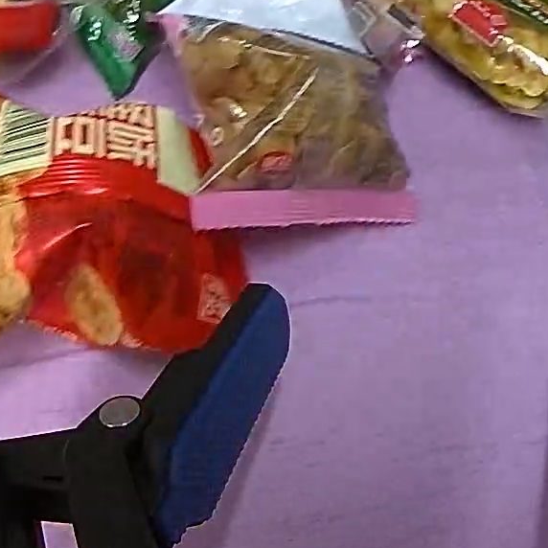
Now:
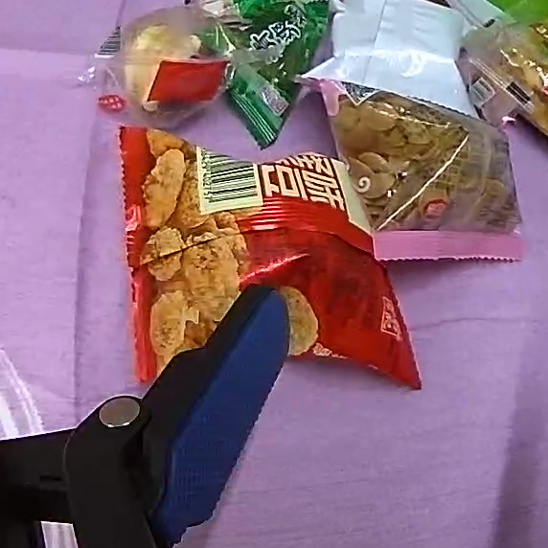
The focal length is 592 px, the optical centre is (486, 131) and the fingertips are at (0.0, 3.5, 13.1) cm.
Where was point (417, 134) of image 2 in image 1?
[263, 71]
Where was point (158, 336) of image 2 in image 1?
out of view
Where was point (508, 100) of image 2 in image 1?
[390, 26]
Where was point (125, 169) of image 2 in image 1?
out of view
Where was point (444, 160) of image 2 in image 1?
[289, 101]
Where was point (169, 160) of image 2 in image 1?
out of view
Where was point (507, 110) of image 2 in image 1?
[394, 39]
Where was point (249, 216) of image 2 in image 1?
[31, 180]
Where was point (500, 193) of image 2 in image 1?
[372, 140]
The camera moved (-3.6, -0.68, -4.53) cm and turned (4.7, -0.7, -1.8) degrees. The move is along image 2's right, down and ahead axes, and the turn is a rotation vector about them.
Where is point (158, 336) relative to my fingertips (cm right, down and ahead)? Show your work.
In image 1: out of view, so can't triangulate
Estimated depth ≈ 12.7 cm
Right of the camera ≈ -8.3 cm
Down from the camera ≈ 5.2 cm
From the fingertips = (right, down, depth) - fingertips = (-8.3, 5.2, 12.7) - (0.0, 3.5, 13.1) = (-8.3, 1.7, -0.4) cm
Would the fingertips close on that exact spot? no
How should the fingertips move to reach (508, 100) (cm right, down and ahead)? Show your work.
In image 1: (390, 26)
Lens distortion: small
Without the rotation = (390, 26) rotated by (-4.7, 0.7, 1.8) degrees = (401, 73)
Disparity in x = 401 - 508 = -107 px
Pixels from centre = 401 - 486 = -85 px
Depth = (focal length * move right - pixels from centre * move ahead) / disparity = (592 * (-3.6) - (-85) * (-4.53)) / (-107) = (-2131.2 - 385.05) / (-107) = -2516.25 / (-107) = 23.5 cm
Right of the camera = (x - centre x) * depth / focal length = (508 - 486) * 23.5 / 592 = 0.9 cm
Down from the camera = (y - centre y) * depth / focal length = (100 - 131) * 23.5 / 592 = -1.2 cm
From the fingertips = (right, down, depth) - fingertips = (0.9, -1.2, 23.5) - (0.0, 3.5, 13.1) = (0.9, -4.7, 10.4) cm
Would the fingertips close on that exact spot? no
